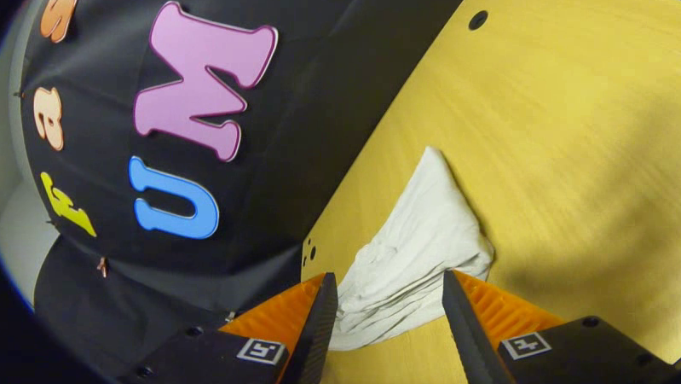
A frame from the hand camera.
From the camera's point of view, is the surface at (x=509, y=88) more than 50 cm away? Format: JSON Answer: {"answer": false}
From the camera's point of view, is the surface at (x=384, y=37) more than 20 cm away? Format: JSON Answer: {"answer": true}
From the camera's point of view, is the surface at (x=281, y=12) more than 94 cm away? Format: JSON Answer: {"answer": false}
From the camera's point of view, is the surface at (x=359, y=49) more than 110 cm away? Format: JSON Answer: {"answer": false}
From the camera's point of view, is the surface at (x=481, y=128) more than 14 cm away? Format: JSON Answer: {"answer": true}
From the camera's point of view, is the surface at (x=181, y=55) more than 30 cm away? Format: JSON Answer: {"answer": true}
